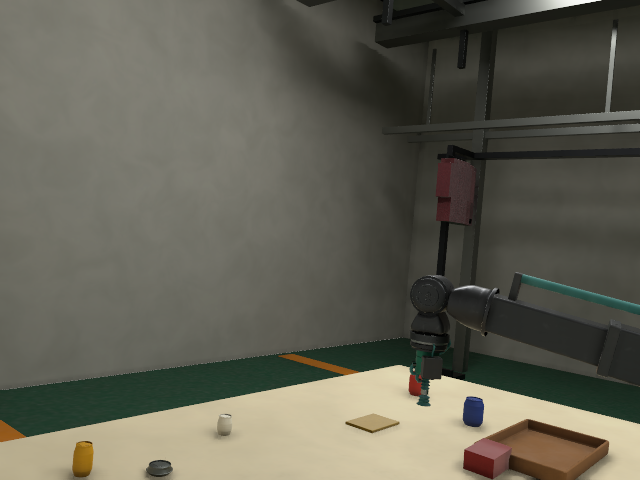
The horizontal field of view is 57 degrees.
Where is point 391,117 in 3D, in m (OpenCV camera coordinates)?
(0.916, -1.569, 7.567)

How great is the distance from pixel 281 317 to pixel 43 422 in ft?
9.792

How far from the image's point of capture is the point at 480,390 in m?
2.106

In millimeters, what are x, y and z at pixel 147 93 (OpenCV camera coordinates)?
(-1429, -1213, 4893)

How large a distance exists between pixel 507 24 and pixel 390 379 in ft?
14.753

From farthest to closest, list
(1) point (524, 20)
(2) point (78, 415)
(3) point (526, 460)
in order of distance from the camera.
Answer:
(1) point (524, 20) → (2) point (78, 415) → (3) point (526, 460)

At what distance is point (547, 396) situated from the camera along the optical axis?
542.6 centimetres

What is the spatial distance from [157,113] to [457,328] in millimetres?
3658

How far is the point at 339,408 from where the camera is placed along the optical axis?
1.729 metres

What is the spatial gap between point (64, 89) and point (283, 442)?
381.9 cm

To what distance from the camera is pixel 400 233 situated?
25.957ft

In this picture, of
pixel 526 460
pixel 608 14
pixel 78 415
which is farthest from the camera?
pixel 608 14

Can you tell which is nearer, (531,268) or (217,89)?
(217,89)

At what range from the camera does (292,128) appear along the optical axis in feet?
20.390

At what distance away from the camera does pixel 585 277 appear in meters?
6.622

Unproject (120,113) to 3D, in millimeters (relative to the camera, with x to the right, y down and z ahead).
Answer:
(-1595, -1011, 4722)

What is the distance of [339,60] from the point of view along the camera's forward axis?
6.714 m

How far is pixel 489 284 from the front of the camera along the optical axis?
7.356m

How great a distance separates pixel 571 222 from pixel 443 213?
2042 mm

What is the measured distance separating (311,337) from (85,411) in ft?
10.341

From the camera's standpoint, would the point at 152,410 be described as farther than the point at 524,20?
No

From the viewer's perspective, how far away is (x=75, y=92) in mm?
4434

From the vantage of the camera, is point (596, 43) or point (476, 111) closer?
point (476, 111)
